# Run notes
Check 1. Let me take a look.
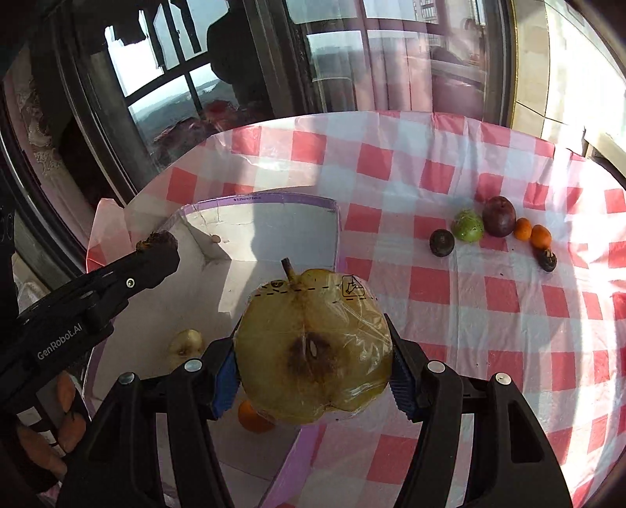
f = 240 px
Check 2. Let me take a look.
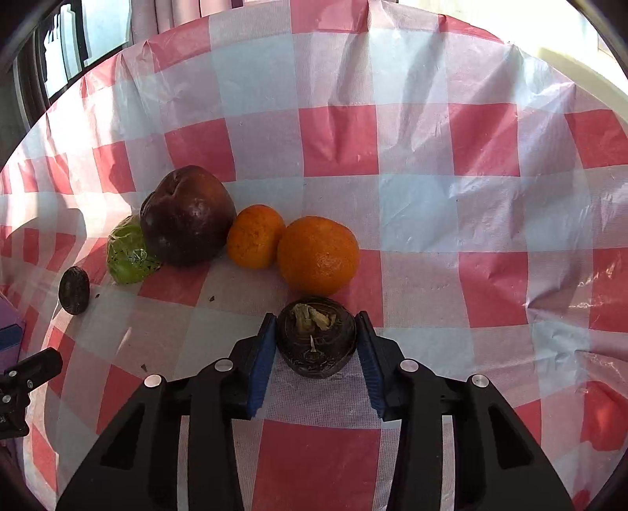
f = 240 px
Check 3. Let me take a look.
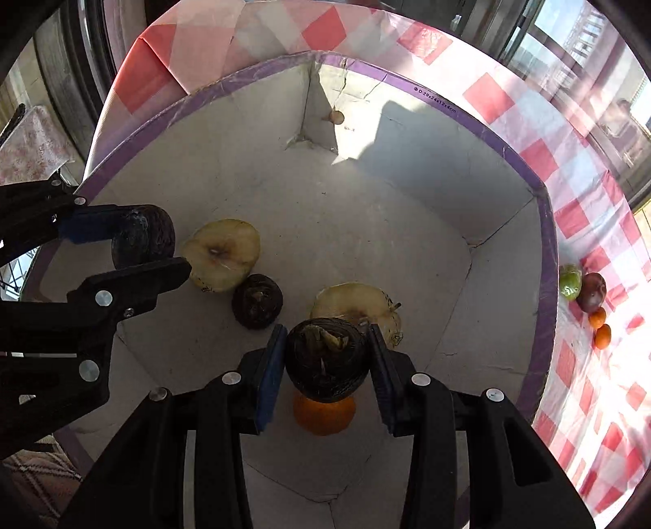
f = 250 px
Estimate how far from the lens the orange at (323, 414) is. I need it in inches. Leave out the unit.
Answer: 5.5
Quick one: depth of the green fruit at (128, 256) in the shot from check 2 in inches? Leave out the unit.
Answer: 5.4
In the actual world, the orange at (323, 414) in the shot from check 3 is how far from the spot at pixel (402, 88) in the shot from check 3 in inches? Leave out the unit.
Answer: 10.2
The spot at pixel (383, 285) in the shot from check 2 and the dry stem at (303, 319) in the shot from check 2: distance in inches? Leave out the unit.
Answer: 2.4
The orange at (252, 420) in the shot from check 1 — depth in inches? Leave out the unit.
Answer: 7.8
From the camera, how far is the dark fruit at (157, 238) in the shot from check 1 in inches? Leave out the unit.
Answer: 5.1
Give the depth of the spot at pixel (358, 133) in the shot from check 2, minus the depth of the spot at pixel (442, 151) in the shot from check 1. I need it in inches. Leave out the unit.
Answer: -6.5
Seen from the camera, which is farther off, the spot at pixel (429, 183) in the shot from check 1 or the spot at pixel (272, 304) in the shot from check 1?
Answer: spot at pixel (429, 183) in the shot from check 1
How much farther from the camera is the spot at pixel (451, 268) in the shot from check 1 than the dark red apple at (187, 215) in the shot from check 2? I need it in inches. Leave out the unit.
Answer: 7.0
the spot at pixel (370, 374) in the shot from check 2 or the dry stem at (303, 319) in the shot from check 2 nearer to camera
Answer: spot at pixel (370, 374) in the shot from check 2
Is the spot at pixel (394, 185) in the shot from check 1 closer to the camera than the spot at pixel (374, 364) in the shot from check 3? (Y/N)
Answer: N.
